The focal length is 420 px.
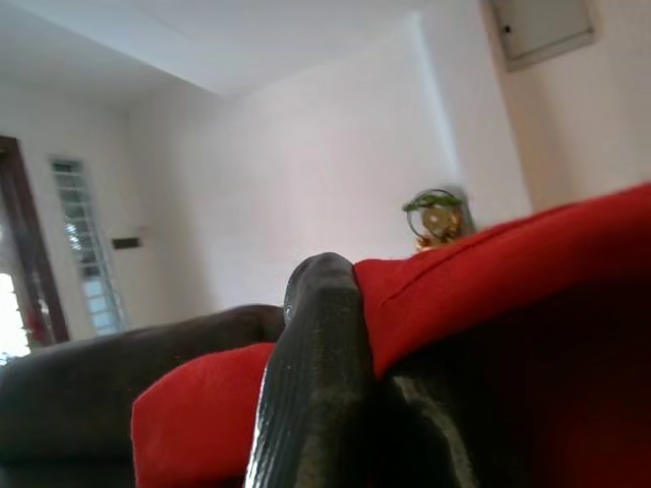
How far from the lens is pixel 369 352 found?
0.200 feet

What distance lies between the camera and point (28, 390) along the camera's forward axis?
32.79 inches

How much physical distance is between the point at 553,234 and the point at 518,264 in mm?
11

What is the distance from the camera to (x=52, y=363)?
830 millimetres

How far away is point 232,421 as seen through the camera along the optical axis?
0.07 metres

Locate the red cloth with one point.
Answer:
(488, 286)

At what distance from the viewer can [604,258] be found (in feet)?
0.27

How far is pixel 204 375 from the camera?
8.4cm

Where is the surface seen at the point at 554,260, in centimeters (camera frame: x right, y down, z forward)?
(4.6, 0.3, 8.3)

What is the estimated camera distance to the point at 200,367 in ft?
0.29

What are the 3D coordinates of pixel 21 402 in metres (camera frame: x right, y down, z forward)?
(-0.617, 0.318, 0.836)

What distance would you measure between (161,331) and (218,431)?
0.77 meters

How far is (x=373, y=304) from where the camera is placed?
0.221 feet
